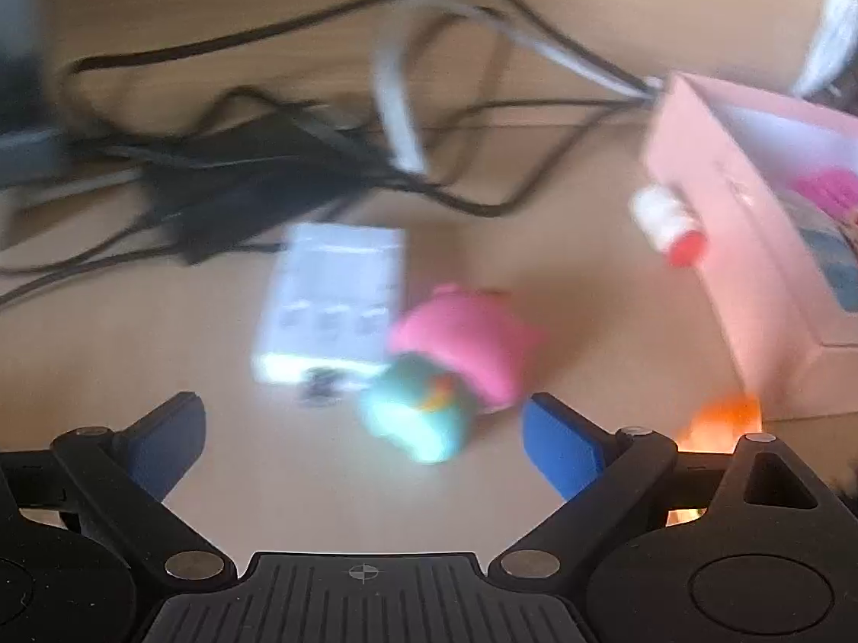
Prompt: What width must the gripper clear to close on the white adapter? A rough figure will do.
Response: About 2 inches across.

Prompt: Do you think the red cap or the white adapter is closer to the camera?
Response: Closer: the white adapter

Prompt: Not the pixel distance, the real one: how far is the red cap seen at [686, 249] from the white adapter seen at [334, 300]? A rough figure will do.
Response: 7 inches

